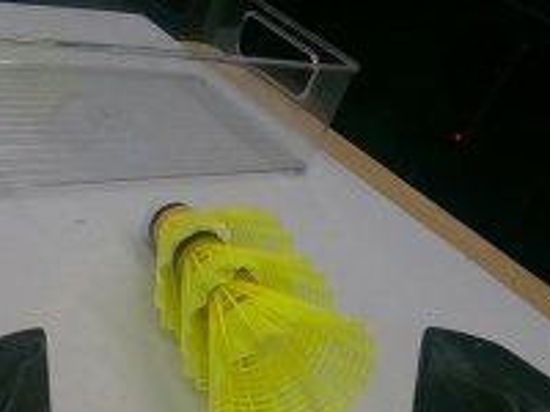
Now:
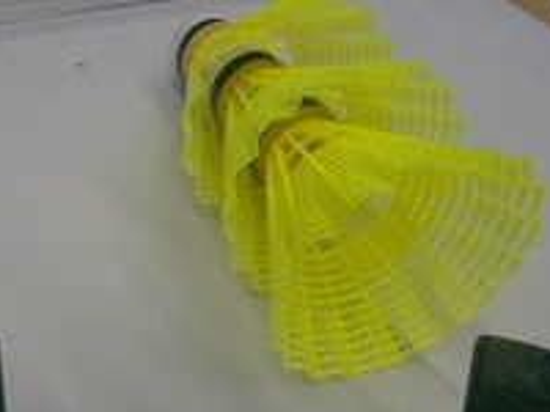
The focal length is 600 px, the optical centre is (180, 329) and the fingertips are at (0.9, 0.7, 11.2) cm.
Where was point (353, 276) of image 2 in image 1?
[263, 384]
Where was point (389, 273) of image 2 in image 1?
[287, 384]
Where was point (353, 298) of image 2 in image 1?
[263, 398]
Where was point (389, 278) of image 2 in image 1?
[287, 387]
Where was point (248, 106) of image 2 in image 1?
[200, 268]
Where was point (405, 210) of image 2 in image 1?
[298, 343]
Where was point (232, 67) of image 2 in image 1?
[190, 239]
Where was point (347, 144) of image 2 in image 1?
[261, 300]
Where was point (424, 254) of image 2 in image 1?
[310, 373]
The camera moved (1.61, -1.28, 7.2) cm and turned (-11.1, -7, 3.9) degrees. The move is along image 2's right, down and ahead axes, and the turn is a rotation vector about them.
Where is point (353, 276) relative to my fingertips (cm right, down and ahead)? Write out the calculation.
In image 1: (263, 384)
Lens distortion: small
Without the rotation = (263, 384) rotated by (11.1, 7, -3.9) degrees = (339, 259)
Parallax in y = 259 - 276 = -17 px
Pixels from centre = 259 - 329 = -70 px
Depth = (focal length * move down - pixels from centre * move ahead) / parallax = (600 * (-1.28) - (-70) * 7.2) / (-17) = (-768 - (-504)) / (-17) = -264 / (-17) = 15.5 cm
Right of the camera = (x - centre x) * depth / focal length = (353 - 180) * 15.5 / 600 = 4.5 cm
Down from the camera = (y - centre y) * depth / focal length = (276 - 329) * 15.5 / 600 = -1.4 cm
From the fingertips = (right, down, depth) - fingertips = (4.5, -1.4, 15.5) - (0.9, 0.7, 11.2) = (3.6, -2.1, 4.3) cm
Between the fingers? no
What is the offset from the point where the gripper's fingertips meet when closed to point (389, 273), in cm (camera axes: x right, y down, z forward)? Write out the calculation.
In image 1: (287, 384)
Lens distortion: small
Without the rotation = (287, 384) rotated by (11.1, 7, -3.9) degrees = (365, 257)
Parallax in x = 365 - 389 = -24 px
Pixels from centre = 365 - 180 = 185 px
Depth = (focal length * move right - pixels from centre * move ahead) / parallax = (600 * 1.61 - 185 * 7.2) / (-24) = (966 - 1332) / (-24) = -366 / (-24) = 15.2 cm
Right of the camera = (x - centre x) * depth / focal length = (389 - 180) * 15.2 / 600 = 5.3 cm
Down from the camera = (y - centre y) * depth / focal length = (273 - 329) * 15.2 / 600 = -1.4 cm
From the fingertips = (right, down, depth) - fingertips = (5.3, -1.4, 15.2) - (0.9, 0.7, 11.2) = (4.4, -2.1, 4.0) cm
Between the fingers? no
